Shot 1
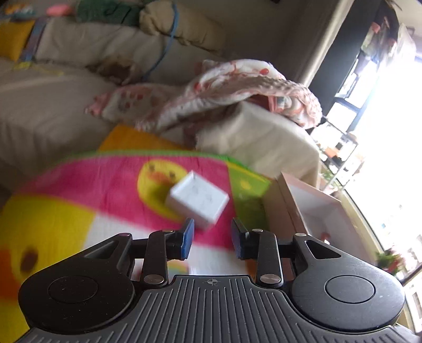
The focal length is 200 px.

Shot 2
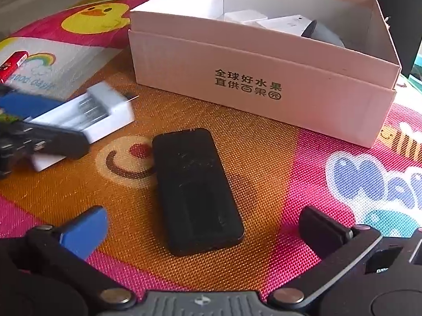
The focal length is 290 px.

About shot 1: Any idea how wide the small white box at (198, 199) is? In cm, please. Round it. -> 7cm
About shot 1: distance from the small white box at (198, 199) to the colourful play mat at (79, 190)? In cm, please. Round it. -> 16cm
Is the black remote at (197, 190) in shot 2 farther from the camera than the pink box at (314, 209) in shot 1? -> no
